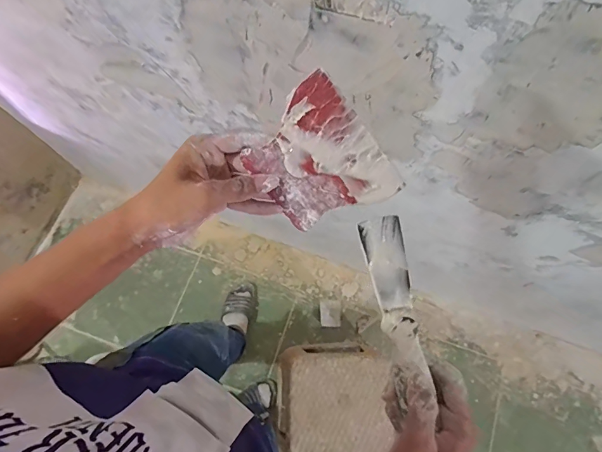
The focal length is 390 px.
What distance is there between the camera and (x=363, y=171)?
1.099 feet

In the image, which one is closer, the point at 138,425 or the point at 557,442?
the point at 138,425

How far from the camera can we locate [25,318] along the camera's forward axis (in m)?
0.33

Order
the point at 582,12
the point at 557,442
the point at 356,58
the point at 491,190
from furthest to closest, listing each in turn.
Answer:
the point at 557,442 > the point at 491,190 > the point at 356,58 > the point at 582,12

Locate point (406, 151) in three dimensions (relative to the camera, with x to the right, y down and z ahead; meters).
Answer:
(0.183, -0.129, 0.674)

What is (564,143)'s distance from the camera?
536 millimetres

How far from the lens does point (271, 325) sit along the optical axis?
1.45 meters

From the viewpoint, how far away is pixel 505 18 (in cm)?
39.9

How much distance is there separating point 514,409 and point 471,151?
1.20 m

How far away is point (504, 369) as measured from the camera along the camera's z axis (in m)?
1.46

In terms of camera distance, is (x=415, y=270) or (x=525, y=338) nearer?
(x=415, y=270)

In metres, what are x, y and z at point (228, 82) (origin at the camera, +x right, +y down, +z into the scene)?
(-0.123, -0.242, 0.659)

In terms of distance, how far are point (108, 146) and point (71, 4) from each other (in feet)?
2.44

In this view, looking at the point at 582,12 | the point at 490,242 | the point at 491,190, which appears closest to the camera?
the point at 582,12

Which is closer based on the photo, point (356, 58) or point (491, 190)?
point (356, 58)

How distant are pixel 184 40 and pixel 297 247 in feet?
3.30

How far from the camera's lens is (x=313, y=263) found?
59.62 inches

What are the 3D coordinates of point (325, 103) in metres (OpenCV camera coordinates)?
(0.020, -0.097, 0.310)

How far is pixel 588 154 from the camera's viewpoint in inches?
21.24

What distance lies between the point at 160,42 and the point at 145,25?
34 millimetres

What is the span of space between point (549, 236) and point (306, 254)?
2.881 ft

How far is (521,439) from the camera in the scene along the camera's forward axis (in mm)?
1371

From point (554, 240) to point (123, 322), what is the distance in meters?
1.37
